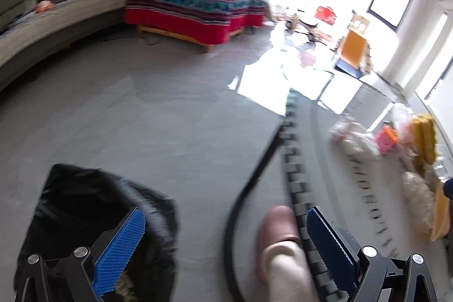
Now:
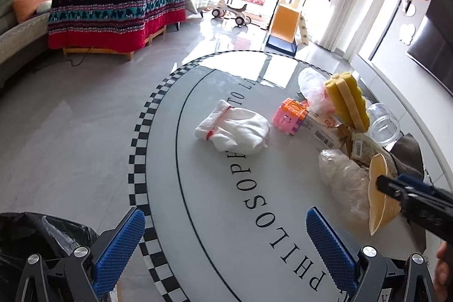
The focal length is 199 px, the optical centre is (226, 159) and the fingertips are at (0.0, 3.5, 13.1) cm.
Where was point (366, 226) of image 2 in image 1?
[428, 233]
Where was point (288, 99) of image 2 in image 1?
[387, 126]
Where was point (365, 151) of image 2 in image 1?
[432, 179]
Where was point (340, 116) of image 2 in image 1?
[417, 148]
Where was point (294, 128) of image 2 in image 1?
[389, 150]
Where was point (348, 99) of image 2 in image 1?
[426, 136]
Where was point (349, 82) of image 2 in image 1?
[430, 122]
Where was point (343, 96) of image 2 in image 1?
[424, 133]
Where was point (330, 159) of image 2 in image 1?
[413, 178]
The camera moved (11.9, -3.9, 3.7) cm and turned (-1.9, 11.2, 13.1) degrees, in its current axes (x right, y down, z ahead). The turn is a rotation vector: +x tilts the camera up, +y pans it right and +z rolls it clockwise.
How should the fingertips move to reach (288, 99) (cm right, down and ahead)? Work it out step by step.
Match in image 1: (387, 126)
Lens distortion: too large to triangulate
Estimated depth ≈ 28.2 cm
Right of the camera ≈ 9.4 cm
Down from the camera ≈ -9.1 cm
Offset = (right, down, depth) - fingertips = (9.4, -9.1, 28.2) - (0.0, 3.5, 13.1) = (9.4, -12.6, 15.1) cm
Between the fingers? no
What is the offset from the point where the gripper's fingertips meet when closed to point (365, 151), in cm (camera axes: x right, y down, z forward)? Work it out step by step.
Match in image 1: (432, 179)
Lens distortion: too large to triangulate
Estimated depth ≈ 24.0 cm
Right of the camera ≈ 20.3 cm
Down from the camera ≈ -1.2 cm
Offset = (right, down, depth) - fingertips = (20.3, -1.2, 24.0) - (0.0, 3.5, 13.1) = (20.3, -4.7, 10.9) cm
Between the fingers? no
